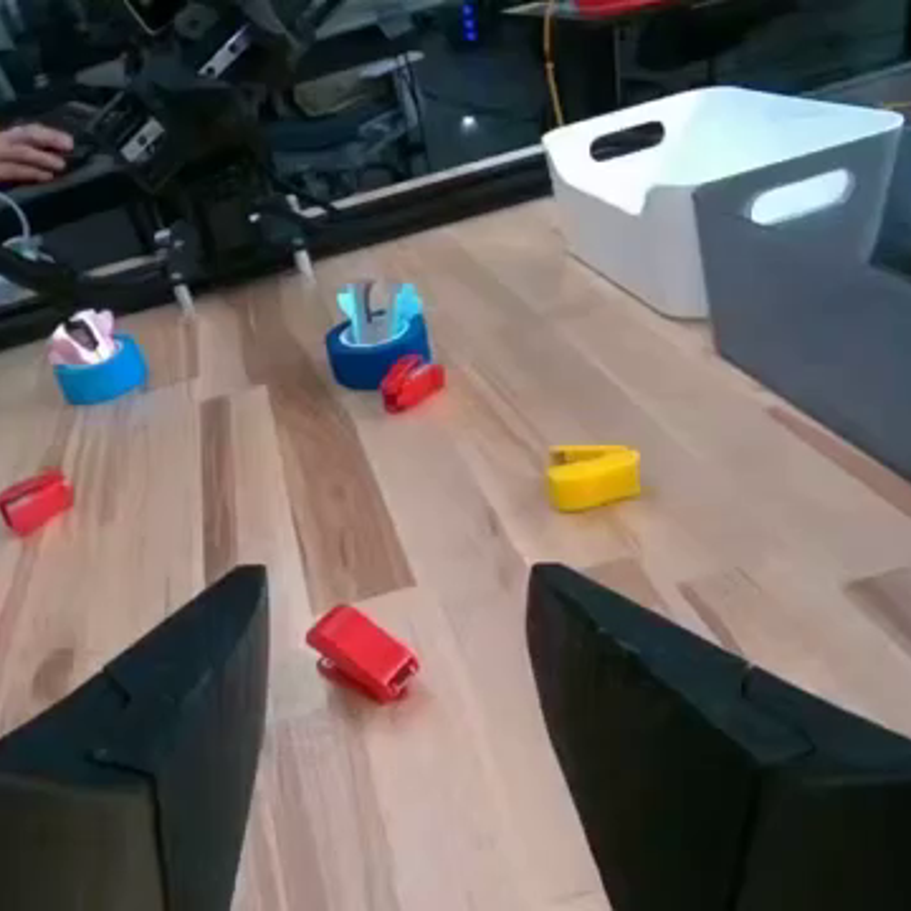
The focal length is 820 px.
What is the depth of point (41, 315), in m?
0.710
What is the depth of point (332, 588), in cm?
33.8
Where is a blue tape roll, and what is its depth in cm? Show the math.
Position in the image: (94, 383)
Opposite edges: (65, 391), (140, 355)
Size in pixels = sqrt((140 - 65)**2 + (391 - 355)**2) = 83 px
Actual size ~ 5.7 cm
Distance = focal length * actual size / size in pixels = 820 * 5.7 / 83 = 56.3 cm
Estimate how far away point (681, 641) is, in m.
0.081
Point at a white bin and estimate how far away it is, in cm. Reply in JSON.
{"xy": [740, 130], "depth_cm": 55.4}
